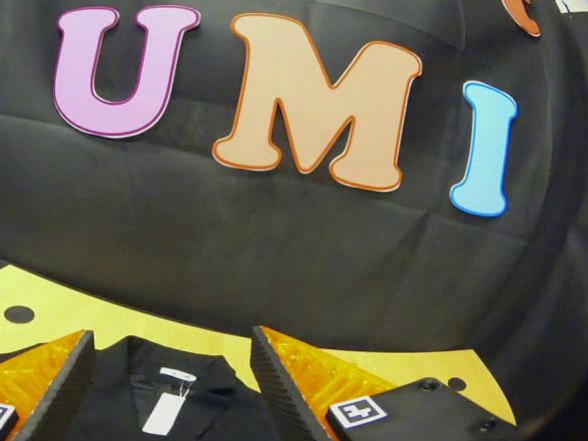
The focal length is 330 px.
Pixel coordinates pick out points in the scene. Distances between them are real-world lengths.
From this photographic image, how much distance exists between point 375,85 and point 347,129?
0.371 ft

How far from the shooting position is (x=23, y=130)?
484 millimetres

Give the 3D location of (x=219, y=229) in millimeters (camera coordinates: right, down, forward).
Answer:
(-136, 19, 593)

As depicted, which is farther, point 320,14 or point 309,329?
point 309,329

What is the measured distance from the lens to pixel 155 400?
14.07 inches

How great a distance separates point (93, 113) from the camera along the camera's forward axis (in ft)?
1.63

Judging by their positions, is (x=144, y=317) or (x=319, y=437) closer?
(x=319, y=437)

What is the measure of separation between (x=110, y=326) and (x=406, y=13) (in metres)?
0.89

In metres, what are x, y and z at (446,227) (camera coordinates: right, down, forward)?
(0.330, 0.018, 0.643)

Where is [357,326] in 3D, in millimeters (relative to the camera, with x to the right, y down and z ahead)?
(155, 252, 679)

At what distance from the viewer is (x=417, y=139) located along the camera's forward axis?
1.946 ft

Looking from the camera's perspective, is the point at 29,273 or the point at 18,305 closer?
the point at 18,305

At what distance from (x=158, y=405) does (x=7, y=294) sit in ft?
1.25

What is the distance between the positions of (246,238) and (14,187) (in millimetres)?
516

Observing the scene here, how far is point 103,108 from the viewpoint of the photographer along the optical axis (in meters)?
0.50

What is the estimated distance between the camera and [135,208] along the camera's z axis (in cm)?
56.2

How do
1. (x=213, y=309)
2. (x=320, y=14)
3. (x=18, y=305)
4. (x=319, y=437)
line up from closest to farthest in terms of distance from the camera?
(x=319, y=437), (x=18, y=305), (x=320, y=14), (x=213, y=309)

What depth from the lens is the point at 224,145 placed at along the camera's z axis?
0.56 m

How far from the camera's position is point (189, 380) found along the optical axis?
419 mm

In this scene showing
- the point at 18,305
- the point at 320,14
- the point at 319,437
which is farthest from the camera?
the point at 320,14

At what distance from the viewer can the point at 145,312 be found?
0.61 metres

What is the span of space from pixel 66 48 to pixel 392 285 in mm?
860

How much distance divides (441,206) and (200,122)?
50.3 cm
